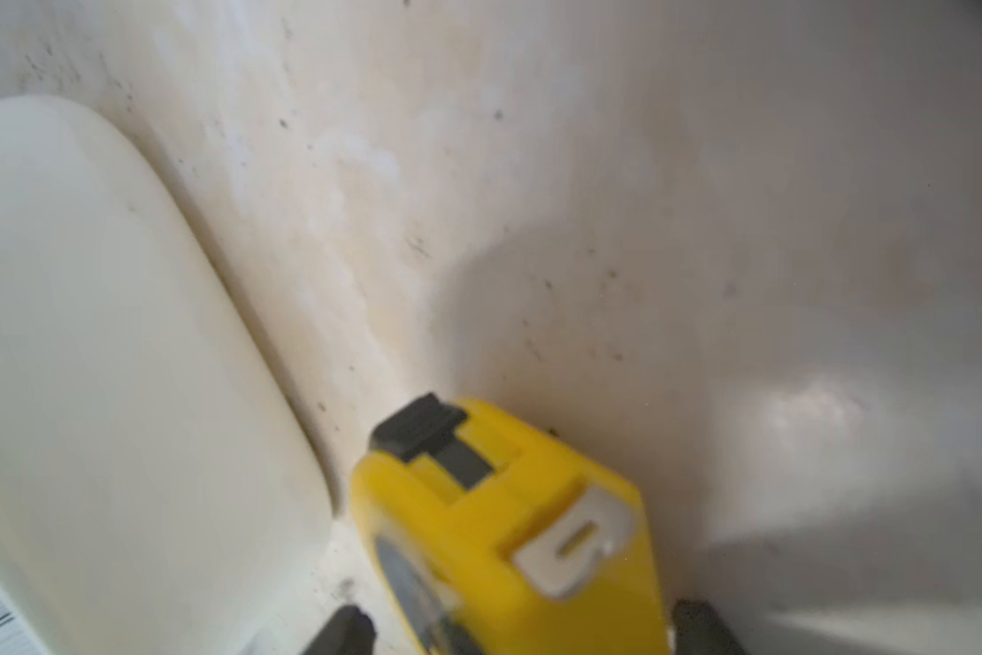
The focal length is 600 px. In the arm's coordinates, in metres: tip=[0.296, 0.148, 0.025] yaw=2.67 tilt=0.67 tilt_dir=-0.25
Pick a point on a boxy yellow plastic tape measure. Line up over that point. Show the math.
Boxy yellow plastic tape measure: pixel (517, 584)
Spot straight below the gripper: (530, 616)
Offset right in the image: about 0.006 m (measured in the arm's xy plane; from this camera angle, the point appears left of the landing spot)
Offset up in the image: about 0.031 m
Image right, in the arm's axes = (cos(yaw), sin(yaw)) = (cos(2.67), sin(2.67)) = (-0.891, 0.454)
Image up, in the arm's axes = (-sin(yaw), cos(yaw)) = (-0.454, -0.891)
Move = offset right * image right + offset up * image up = 0.006 * (-0.891, 0.454) + 0.031 * (-0.454, -0.891) = (-0.019, -0.025) m
New position = tip + move = (0.296, 0.148) + (-0.019, -0.025) = (0.277, 0.123) m
Distance to move = sqrt((-0.019)^2 + (-0.025)^2) = 0.031 m
Already lined up (within 0.02 m)? 0.031 >= 0.02, so no
